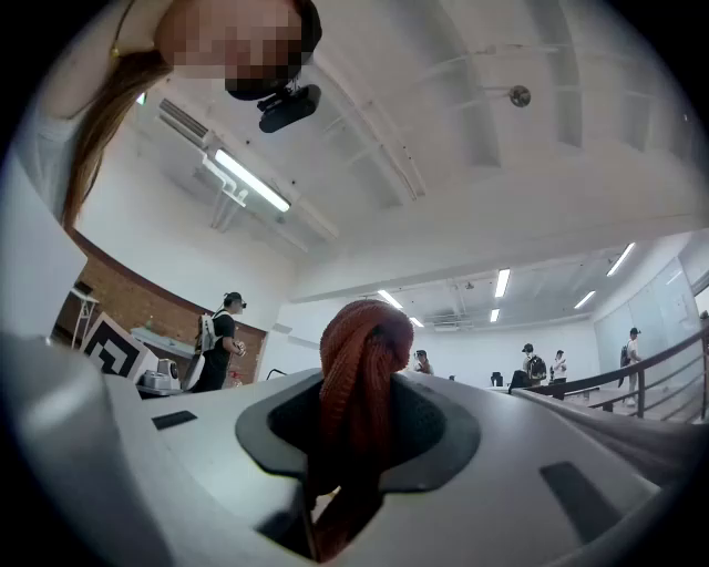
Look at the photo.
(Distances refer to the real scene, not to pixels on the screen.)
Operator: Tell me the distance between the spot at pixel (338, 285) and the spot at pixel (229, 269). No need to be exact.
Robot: 225 centimeters.
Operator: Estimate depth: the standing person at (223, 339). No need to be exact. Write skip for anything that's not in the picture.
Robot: 140 centimeters.
